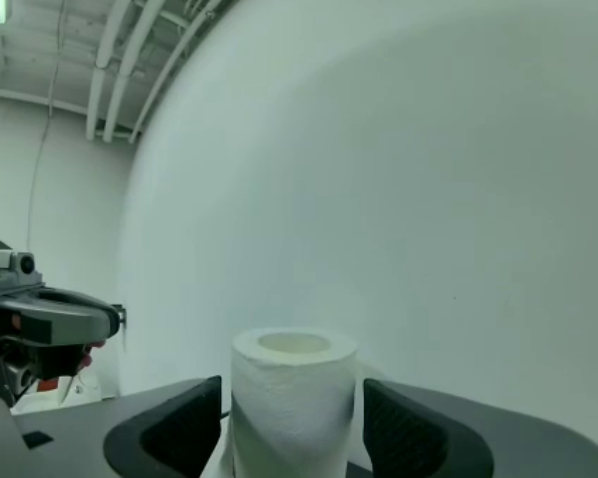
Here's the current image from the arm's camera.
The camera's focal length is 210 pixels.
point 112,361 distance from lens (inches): 43.9
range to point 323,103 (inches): 7.5
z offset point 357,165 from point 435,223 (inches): 1.6
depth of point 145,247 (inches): 22.0
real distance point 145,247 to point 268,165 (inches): 21.7
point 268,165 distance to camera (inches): 8.7
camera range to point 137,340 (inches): 20.8
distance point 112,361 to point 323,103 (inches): 78.6
